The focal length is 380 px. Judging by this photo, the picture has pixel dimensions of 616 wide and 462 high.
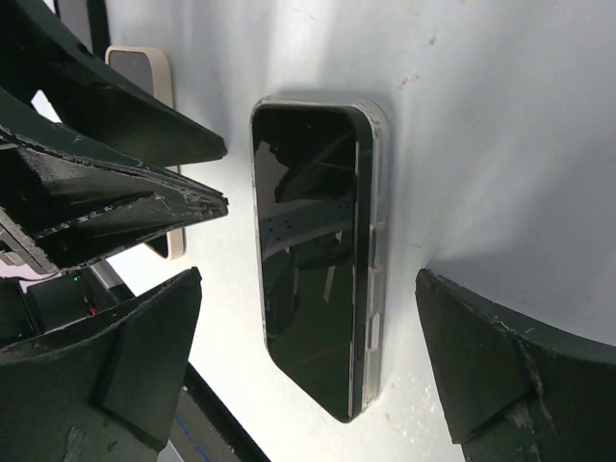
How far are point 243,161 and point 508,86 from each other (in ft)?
0.452

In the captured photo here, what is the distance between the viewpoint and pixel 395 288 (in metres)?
0.161

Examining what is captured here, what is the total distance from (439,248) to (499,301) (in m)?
0.027

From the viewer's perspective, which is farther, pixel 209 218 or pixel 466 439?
pixel 209 218

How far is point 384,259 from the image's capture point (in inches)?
6.31

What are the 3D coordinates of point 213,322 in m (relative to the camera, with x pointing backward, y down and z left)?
(-0.289, 0.069, 0.076)

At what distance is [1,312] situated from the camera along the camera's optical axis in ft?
1.356

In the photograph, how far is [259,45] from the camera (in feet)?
0.586

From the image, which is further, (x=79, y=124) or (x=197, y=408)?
(x=197, y=408)

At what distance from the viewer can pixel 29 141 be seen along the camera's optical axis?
128 mm

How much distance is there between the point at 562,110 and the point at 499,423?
0.279 ft

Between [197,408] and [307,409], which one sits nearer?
[307,409]

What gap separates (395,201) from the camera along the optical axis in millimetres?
150

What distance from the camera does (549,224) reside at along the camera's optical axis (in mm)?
114

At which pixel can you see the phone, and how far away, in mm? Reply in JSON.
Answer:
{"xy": [308, 279], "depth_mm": 173}

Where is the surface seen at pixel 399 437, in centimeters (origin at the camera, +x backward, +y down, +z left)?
(-18.3, 10.0, -4.3)

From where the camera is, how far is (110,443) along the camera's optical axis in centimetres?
8.3

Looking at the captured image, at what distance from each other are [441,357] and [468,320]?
0.088 ft
